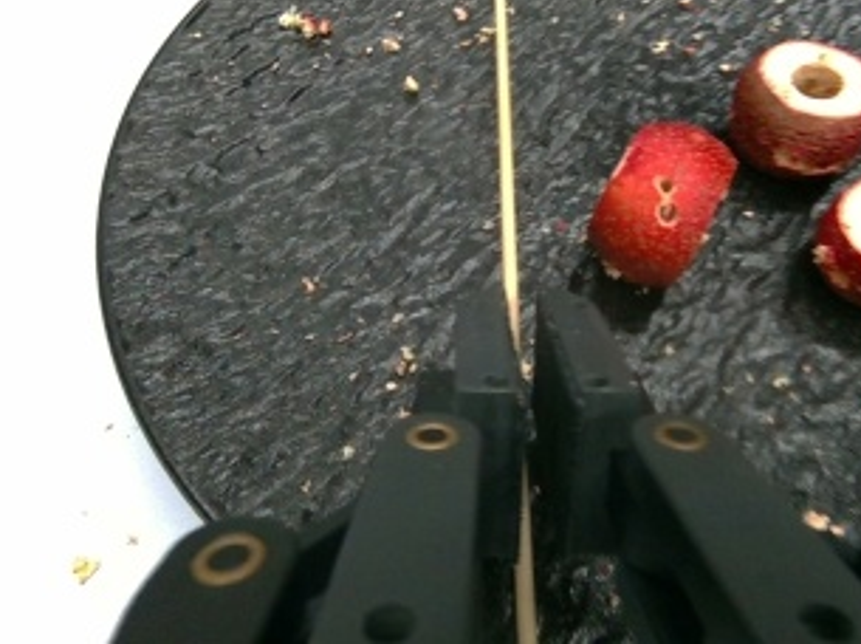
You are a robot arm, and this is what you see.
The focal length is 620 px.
In the real scene, the round black textured plate @ (300, 233) and the red cored fruit @ (670, 179) are separated by 3 in, point to point.
The round black textured plate @ (300, 233) is at a depth of 5 in.
